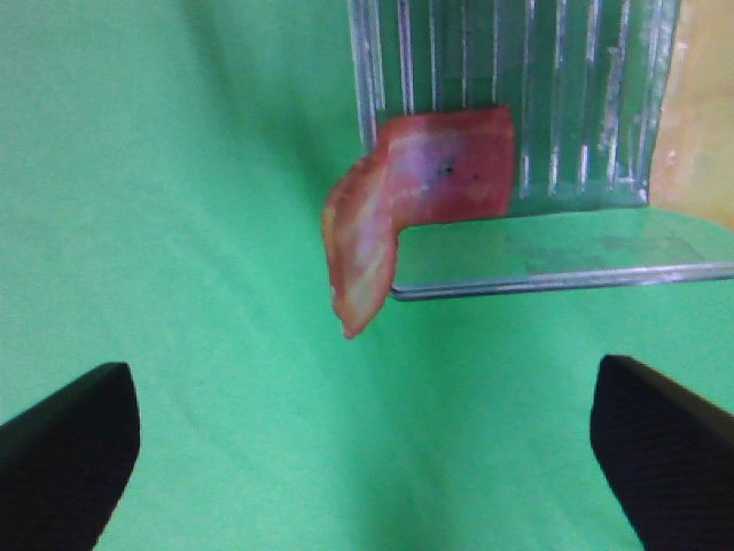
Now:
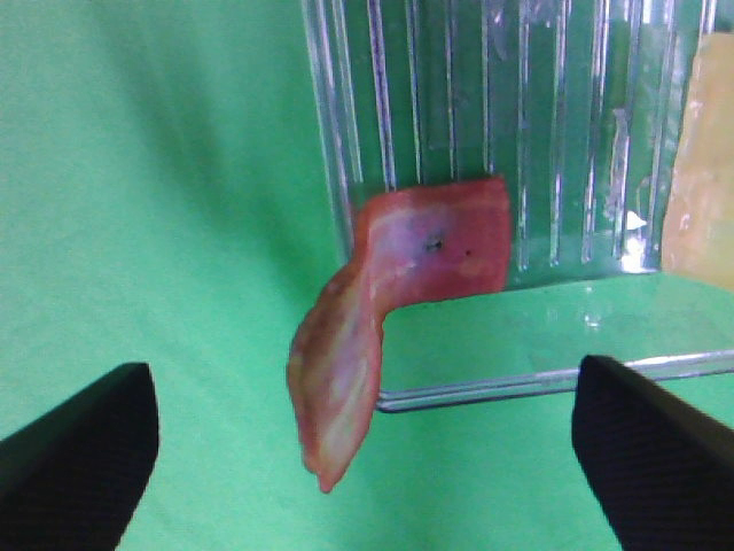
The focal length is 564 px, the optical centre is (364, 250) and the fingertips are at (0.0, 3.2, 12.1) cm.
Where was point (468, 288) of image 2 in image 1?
[474, 211]
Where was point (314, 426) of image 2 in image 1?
[343, 275]
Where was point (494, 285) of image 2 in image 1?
[497, 209]
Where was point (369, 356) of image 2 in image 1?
[386, 245]
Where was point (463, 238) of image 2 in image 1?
[472, 163]
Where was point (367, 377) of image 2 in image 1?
[384, 261]
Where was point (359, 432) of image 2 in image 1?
[376, 301]
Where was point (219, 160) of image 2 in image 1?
[258, 78]
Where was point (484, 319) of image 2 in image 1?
[486, 238]
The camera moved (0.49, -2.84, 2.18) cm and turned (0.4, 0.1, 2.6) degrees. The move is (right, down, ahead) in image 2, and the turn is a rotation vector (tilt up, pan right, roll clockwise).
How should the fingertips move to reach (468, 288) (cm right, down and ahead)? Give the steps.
In image 1: (474, 211)
Lens distortion: small
Without the rotation = (474, 211) rotated by (-0.4, -0.1, -2.6) degrees = (471, 210)
Parallax in y = 210 - 288 = -78 px
Pixels from centre = 210 - 250 = -40 px
Depth = (focal length * move down - pixels from centre * move ahead) / parallax = (564 * (-2.84) - (-40) * 2.18) / (-78) = (-1601.76 - (-87.2)) / (-78) = -1514.56 / (-78) = 19.4 cm
Right of the camera = (x - centre x) * depth / focal length = (468 - 364) * 19.4 / 564 = 3.6 cm
Down from the camera = (y - centre y) * depth / focal length = (288 - 250) * 19.4 / 564 = 1.3 cm
Offset = (right, down, depth) - fingertips = (3.6, 1.3, 19.4) - (0.0, 3.2, 12.1) = (3.6, -1.9, 7.3) cm
If I closed now, would that point be between the fingertips? no
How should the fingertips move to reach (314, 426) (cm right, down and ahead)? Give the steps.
In image 1: (343, 275)
Lens distortion: small
Without the rotation = (343, 275) rotated by (-0.4, -0.1, -2.6) degrees = (343, 280)
Parallax in y = 280 - 426 = -146 px
Pixels from centre = 280 - 250 = 30 px
Depth = (focal length * move down - pixels from centre * move ahead) / parallax = (564 * (-2.84) - 30 * 2.18) / (-146) = (-1601.76 - 65.4) / (-146) = -1667.16 / (-146) = 11.4 cm
Right of the camera = (x - centre x) * depth / focal length = (314 - 364) * 11.4 / 564 = -1.0 cm
Down from the camera = (y - centre y) * depth / focal length = (426 - 250) * 11.4 / 564 = 3.6 cm
Offset = (right, down, depth) - fingertips = (-1.0, 3.6, 11.4) - (0.0, 3.2, 12.1) = (-1.0, 0.4, -0.7) cm
If I closed now, would that point be between the fingertips? yes
